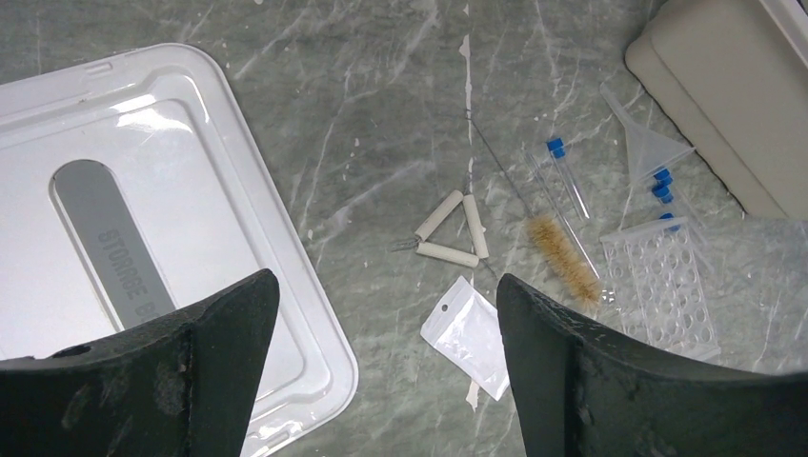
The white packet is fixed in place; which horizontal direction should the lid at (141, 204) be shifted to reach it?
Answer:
right
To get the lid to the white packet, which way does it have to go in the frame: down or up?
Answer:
down
